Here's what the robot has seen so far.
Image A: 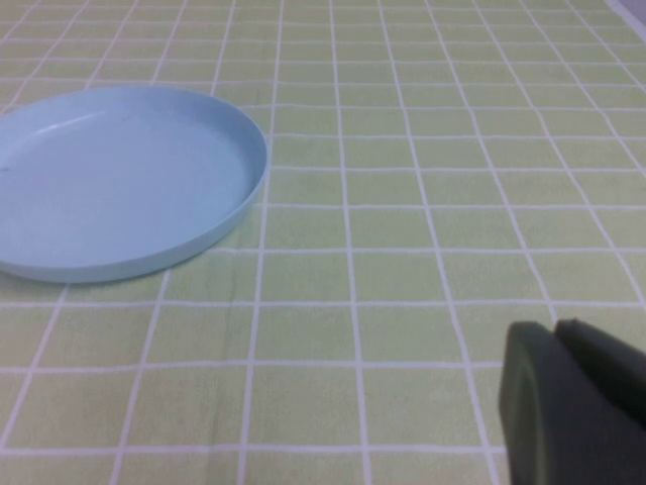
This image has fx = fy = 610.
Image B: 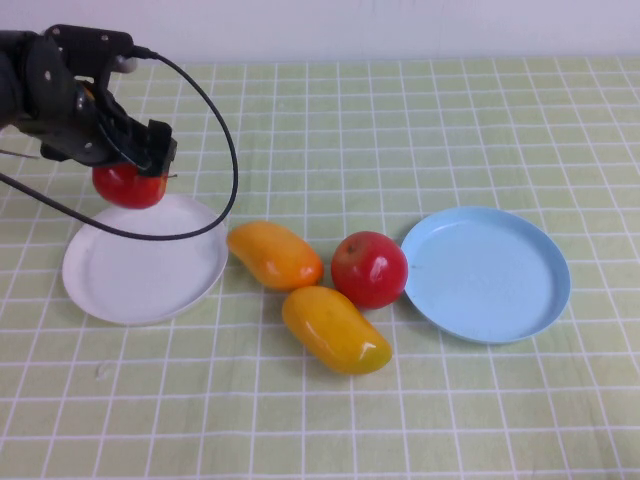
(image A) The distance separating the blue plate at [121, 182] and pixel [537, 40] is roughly 0.414 m.
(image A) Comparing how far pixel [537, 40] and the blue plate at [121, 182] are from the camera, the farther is pixel [537, 40].
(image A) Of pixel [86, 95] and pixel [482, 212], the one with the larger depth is pixel [86, 95].
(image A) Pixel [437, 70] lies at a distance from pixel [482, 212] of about 0.200 m.
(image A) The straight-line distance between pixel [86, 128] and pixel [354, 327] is 0.265 m.
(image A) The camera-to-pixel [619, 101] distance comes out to 0.498 m.
